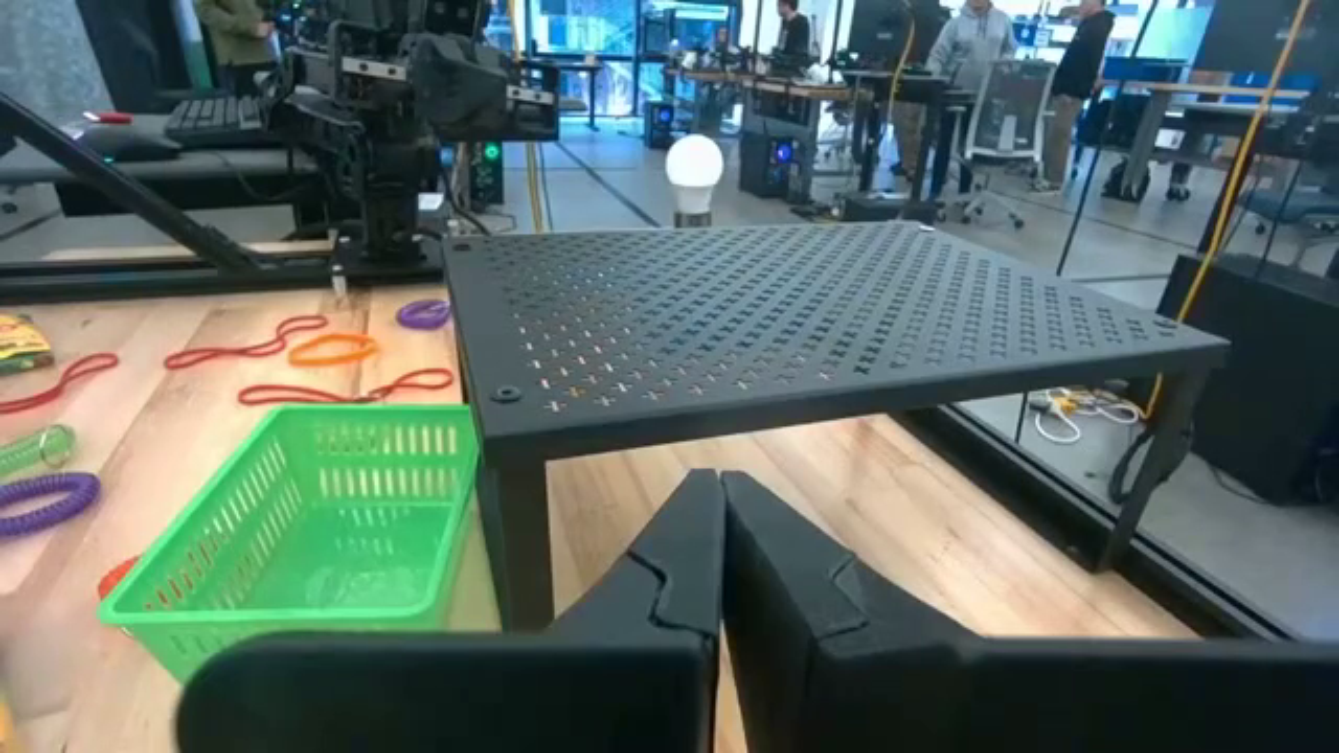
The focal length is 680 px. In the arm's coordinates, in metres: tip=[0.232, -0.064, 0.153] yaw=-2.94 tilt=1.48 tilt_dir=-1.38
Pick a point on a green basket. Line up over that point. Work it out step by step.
Green basket: at (308, 544)
Spot straight below the gripper: below the image
Error right in the image ≈ -0.182 m
Error up in the image ≈ 0.182 m
Image right, in the arm's axes = (cos(yaw), sin(yaw)) = (cos(-2.94), sin(-2.94)) = (-0.980, -0.200)
Image up, in the arm's axes = (-sin(yaw), cos(yaw)) = (0.200, -0.980)
Move = error right × image right + error up × image up = -0.182 × (-0.980, -0.200) + 0.182 × (0.200, -0.980) = (0.215, -0.142) m
Goal = tip + move = (0.232, -0.064) + (0.215, -0.142) = (0.447, -0.206) m
Length of the move = √(0.215² + (-0.142)²) = 0.258 m
Lined up before the move (within 0.02 m)? 0.258 ≥ 0.02, so no
